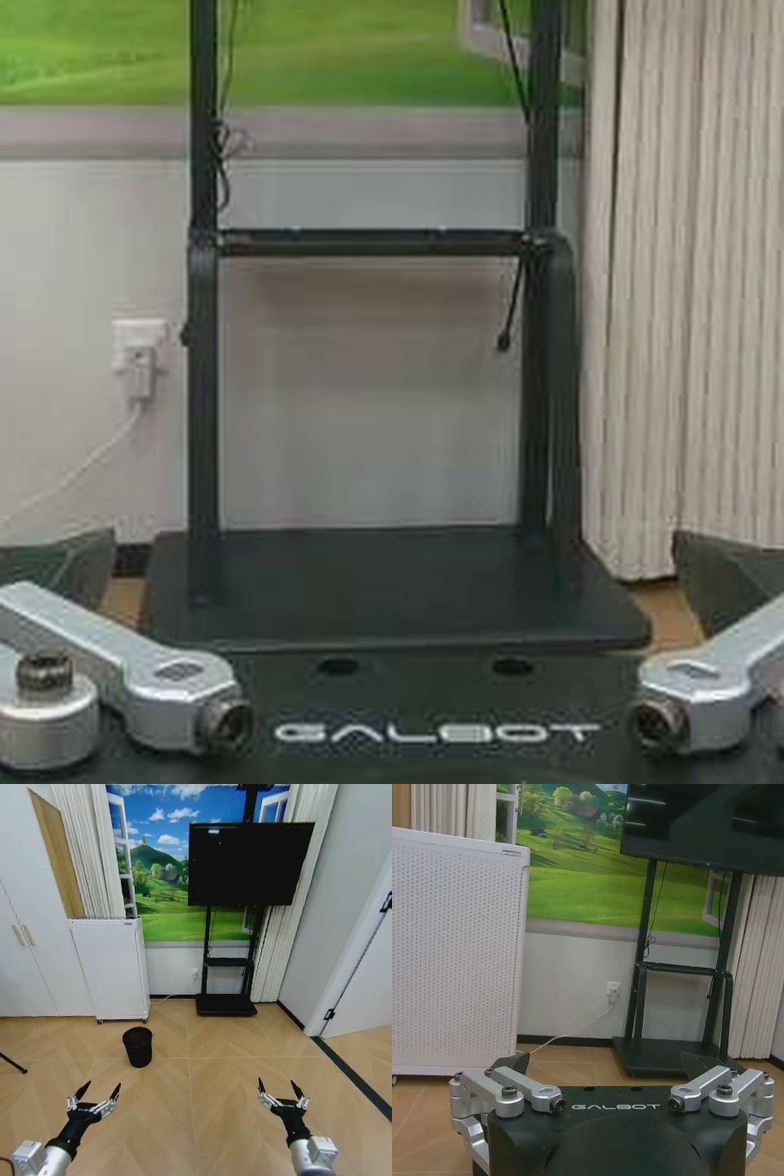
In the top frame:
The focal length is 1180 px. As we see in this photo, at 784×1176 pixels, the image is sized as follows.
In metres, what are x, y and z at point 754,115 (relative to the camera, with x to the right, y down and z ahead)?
(0.554, -0.422, 1.791)

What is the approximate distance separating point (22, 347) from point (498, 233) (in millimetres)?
763

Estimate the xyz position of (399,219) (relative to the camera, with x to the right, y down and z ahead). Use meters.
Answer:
(0.012, -0.280, 1.888)

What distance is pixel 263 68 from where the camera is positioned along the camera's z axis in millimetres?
1798

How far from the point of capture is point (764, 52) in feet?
5.810

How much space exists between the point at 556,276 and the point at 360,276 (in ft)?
1.176

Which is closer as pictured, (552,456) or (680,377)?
(552,456)

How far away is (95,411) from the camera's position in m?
1.876

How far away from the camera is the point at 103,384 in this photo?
1869mm

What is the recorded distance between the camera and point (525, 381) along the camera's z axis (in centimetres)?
184.9

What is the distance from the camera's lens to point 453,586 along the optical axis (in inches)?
68.03

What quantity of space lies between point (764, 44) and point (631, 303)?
44.0 centimetres

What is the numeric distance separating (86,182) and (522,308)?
2.316 feet

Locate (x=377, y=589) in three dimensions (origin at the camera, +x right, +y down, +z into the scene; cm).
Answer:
(-2.1, 27.8, 170.8)

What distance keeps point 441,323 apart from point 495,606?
497 millimetres

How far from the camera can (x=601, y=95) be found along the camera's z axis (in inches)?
69.72

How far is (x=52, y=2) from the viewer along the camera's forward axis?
172.1 centimetres

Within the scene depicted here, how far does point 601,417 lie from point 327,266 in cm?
49.2

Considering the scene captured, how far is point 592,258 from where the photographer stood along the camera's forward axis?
1.827 metres
